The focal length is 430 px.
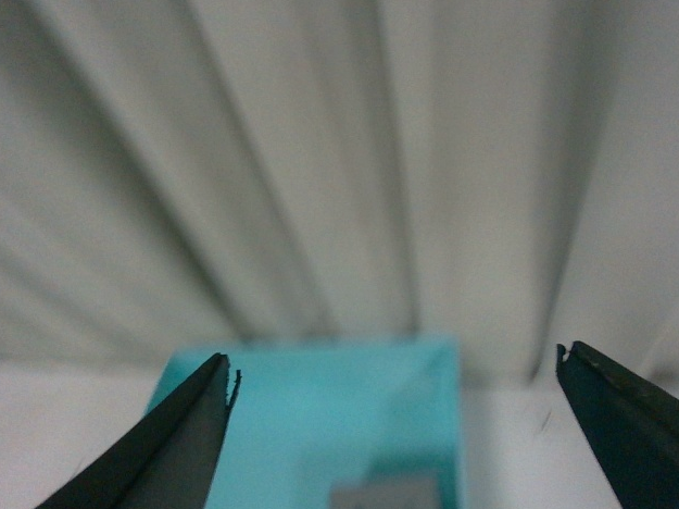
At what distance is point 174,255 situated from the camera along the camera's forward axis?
0.405m

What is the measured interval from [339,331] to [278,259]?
0.381 ft

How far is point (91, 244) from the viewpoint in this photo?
0.387 m

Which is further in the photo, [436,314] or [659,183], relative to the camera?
[436,314]

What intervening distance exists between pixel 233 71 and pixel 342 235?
14.4 centimetres

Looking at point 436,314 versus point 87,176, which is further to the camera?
point 436,314

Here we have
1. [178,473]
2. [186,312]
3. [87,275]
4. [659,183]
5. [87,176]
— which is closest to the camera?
[178,473]

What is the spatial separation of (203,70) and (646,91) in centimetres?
23.5

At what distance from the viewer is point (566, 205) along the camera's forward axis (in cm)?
28.8

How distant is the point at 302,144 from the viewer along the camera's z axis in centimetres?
26.7

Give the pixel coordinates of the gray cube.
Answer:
(385, 499)

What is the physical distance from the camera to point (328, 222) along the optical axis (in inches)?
12.80

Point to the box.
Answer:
(321, 429)

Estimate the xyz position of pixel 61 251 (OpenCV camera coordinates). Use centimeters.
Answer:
(-25.7, -0.2, 39.9)

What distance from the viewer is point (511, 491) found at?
1.265ft

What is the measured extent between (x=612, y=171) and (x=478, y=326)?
21.4 cm

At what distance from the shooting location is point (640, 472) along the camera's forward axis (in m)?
0.076

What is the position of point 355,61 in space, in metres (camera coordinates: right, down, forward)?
(0.009, -0.102, 0.229)

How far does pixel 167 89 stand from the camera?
10.25 inches
